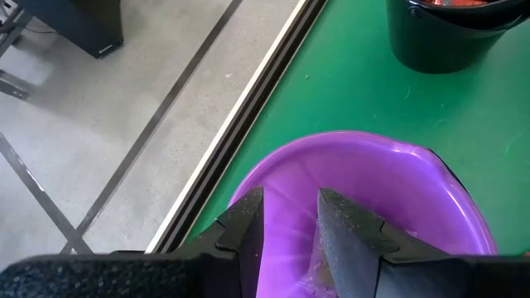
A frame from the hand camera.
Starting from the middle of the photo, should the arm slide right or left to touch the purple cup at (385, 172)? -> Right
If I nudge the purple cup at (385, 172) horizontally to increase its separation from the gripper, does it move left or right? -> Right
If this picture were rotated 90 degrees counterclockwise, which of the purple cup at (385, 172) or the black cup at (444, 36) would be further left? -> The black cup
